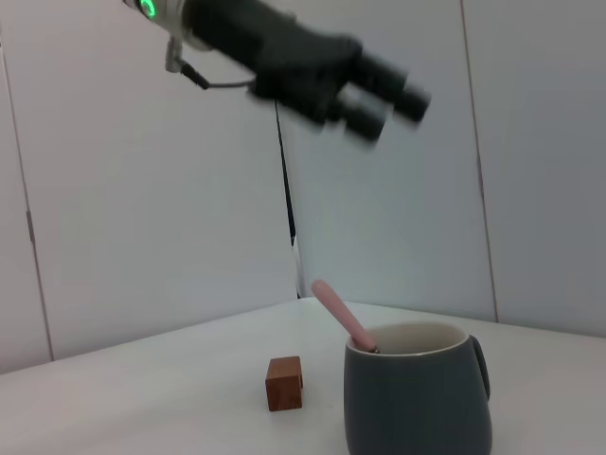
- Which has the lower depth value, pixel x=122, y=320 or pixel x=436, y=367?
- pixel x=436, y=367
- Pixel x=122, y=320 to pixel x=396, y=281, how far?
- 0.406m
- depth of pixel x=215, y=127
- 0.931m
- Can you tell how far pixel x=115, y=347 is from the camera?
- 0.817m
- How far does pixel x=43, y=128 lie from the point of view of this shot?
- 0.791m
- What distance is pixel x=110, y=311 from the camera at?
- 0.839m
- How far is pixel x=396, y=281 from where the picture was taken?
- 0.836m
